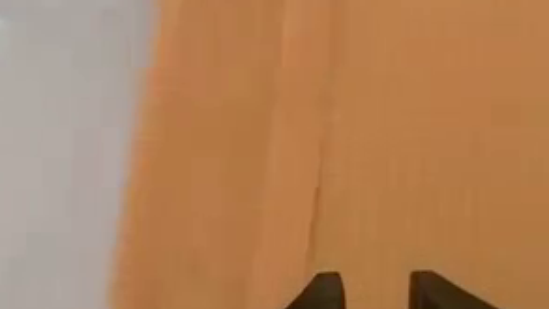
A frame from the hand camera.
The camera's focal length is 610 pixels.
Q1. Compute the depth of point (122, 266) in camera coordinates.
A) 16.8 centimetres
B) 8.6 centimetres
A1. A) 16.8 centimetres

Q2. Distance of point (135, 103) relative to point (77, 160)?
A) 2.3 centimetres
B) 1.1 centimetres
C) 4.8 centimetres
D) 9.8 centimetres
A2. A) 2.3 centimetres

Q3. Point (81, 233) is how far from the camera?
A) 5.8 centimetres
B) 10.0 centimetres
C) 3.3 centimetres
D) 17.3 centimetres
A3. D) 17.3 centimetres

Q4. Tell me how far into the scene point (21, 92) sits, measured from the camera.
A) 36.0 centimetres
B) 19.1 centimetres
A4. B) 19.1 centimetres

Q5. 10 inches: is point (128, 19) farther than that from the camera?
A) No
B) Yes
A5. A) No

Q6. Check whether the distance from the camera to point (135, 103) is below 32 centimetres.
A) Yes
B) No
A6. A) Yes

